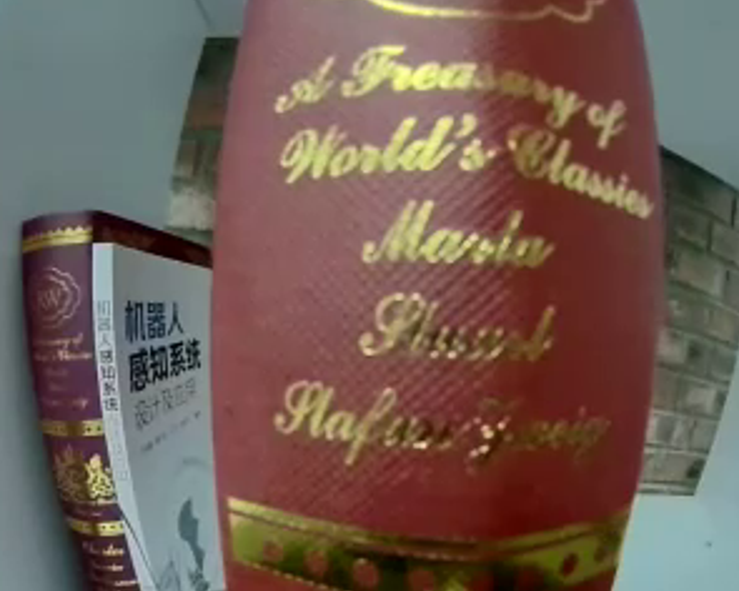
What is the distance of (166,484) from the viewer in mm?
190

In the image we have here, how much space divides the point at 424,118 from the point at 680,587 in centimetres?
55.8

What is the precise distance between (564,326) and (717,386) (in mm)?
669

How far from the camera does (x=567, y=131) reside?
1.92 inches

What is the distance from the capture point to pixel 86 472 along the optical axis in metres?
0.16

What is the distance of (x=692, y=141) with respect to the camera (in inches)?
13.77

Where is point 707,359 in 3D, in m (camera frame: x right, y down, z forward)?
(0.511, 0.068, 0.451)

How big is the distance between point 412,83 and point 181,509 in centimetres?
25.6

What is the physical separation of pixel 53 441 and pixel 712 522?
2.296 feet

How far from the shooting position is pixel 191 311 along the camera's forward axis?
0.828 ft

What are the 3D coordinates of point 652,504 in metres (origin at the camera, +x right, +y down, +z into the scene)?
(0.389, 0.263, 0.381)

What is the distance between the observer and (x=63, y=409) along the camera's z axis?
0.524ft

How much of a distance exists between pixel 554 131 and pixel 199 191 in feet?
1.48

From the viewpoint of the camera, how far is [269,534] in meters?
0.05

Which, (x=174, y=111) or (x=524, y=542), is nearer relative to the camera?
(x=524, y=542)

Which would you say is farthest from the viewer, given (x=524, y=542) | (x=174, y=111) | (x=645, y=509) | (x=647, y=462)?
(x=647, y=462)

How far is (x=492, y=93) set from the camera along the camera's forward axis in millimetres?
47

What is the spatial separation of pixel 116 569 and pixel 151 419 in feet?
0.31

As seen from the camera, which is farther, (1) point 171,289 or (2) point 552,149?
(1) point 171,289

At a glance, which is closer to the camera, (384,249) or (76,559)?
(384,249)

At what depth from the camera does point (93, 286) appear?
15.6cm

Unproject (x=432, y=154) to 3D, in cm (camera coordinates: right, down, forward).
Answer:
(0.8, -1.8, 4.7)

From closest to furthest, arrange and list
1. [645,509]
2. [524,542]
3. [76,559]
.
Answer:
[524,542]
[76,559]
[645,509]
